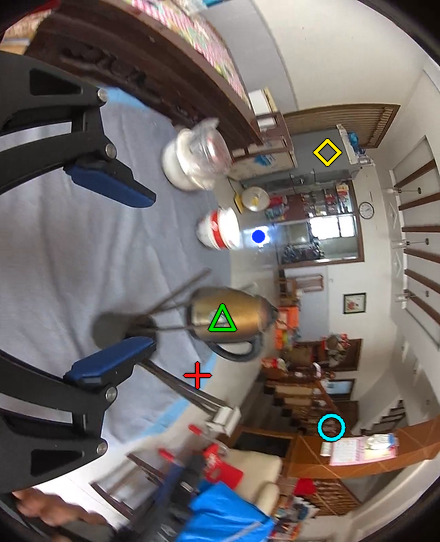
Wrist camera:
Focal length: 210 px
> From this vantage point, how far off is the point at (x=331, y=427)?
I'd estimate 2281 mm.
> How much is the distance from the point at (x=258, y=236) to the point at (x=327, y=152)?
Roughly 1790 mm.
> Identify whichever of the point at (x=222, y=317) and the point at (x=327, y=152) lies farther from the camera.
The point at (x=327, y=152) is further.
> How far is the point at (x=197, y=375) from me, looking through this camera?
553 mm, roughly.
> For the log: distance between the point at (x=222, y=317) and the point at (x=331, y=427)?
It comes to 3729 mm.
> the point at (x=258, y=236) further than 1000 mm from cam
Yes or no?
Yes
